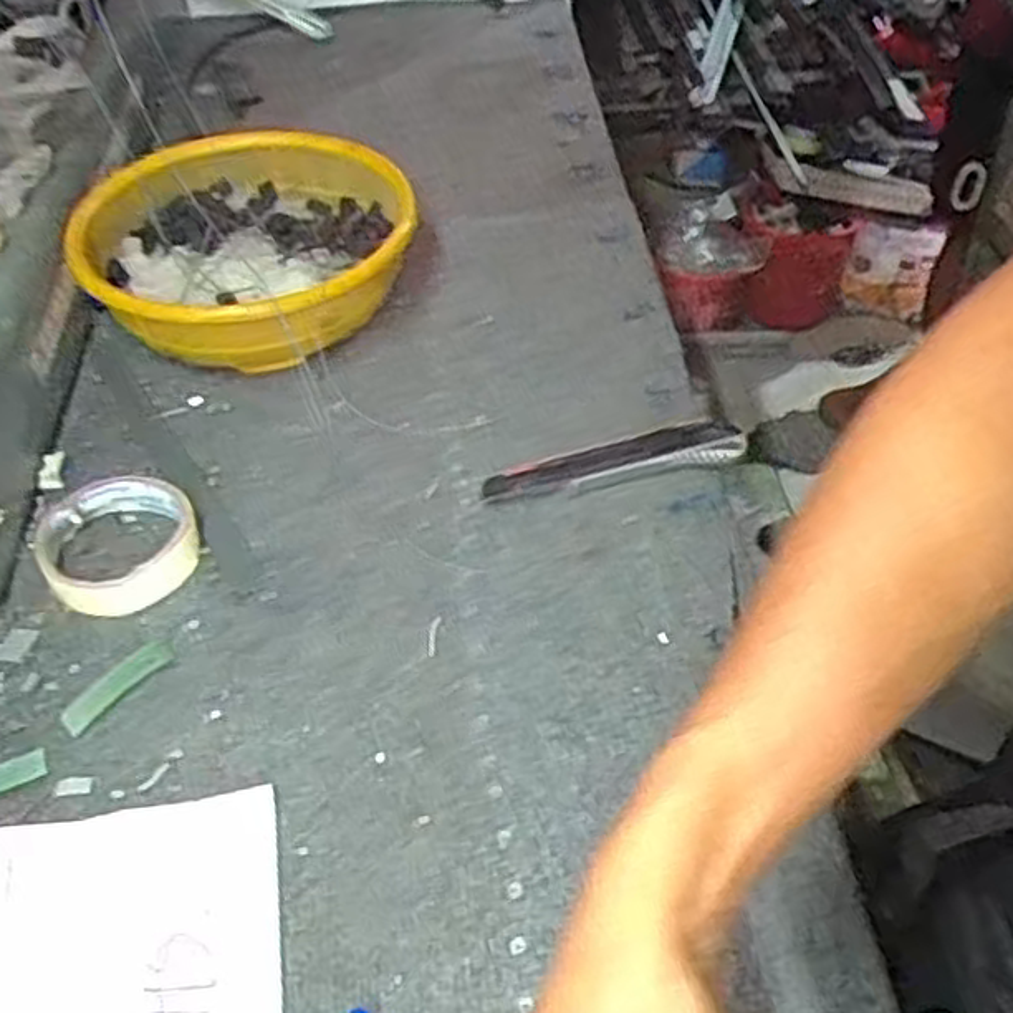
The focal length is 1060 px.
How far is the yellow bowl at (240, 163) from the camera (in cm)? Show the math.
Opposite edges: (64, 242), (412, 242)
Actual size ≈ 23.2 cm
Size in the image = 412 - 64 = 348 px
Distance from the camera = focal length · actual size / size in the image = 1060 · 23.2 / 348 = 70.7 cm
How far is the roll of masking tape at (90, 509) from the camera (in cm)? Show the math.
Opposite edges: (29, 546), (200, 546)
Actual size ≈ 9.3 cm
Size in the image = 200 - 29 = 171 px
Distance from the camera = focal length · actual size / size in the image = 1060 · 9.3 / 171 = 57.6 cm
